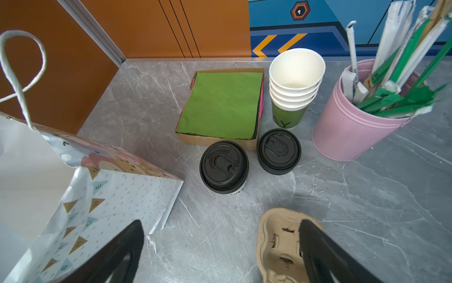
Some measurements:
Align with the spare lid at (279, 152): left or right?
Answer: Right
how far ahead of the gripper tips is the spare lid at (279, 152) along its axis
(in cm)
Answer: 22.2cm
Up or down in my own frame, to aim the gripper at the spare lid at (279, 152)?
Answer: Down
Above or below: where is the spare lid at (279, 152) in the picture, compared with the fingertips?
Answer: Above
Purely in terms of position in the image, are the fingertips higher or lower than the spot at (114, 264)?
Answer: Higher
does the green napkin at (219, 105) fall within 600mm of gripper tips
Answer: Yep
